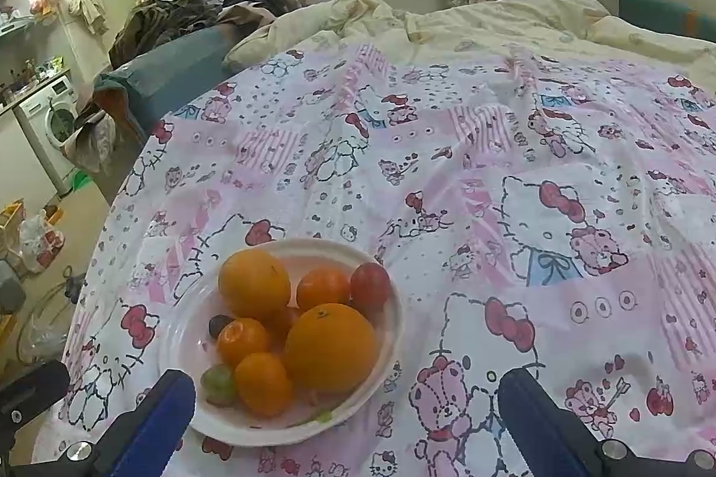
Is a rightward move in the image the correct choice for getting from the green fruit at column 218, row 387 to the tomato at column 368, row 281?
yes

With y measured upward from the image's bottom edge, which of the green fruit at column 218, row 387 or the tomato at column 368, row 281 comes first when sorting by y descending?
the tomato

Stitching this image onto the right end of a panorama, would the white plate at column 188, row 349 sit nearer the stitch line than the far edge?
yes

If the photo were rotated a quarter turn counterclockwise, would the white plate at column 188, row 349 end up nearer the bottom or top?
bottom

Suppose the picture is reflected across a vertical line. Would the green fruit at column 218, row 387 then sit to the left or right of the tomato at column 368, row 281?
right

